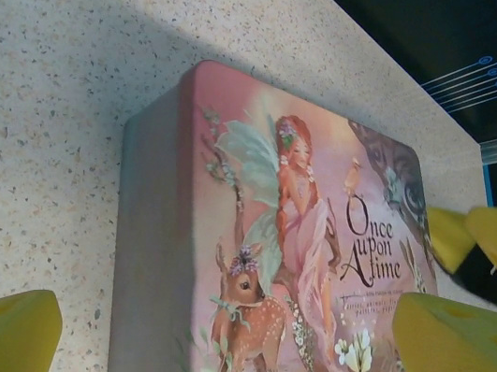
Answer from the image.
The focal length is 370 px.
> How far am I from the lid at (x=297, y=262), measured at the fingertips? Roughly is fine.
Around 11 cm, I'd say.
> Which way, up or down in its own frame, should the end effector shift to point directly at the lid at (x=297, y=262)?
The gripper should go down.
